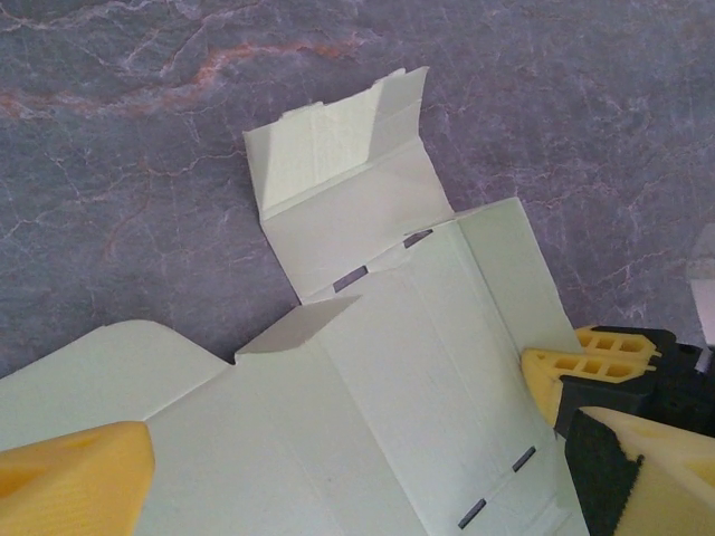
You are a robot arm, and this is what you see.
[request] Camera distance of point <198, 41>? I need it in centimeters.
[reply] 18.7 cm
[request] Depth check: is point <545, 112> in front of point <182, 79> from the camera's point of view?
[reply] no
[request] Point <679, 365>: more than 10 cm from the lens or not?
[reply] yes
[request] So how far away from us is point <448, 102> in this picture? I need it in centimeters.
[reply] 24.6 cm
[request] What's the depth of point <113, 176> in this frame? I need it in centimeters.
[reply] 16.9 cm
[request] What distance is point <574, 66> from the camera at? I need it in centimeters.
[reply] 29.8 cm
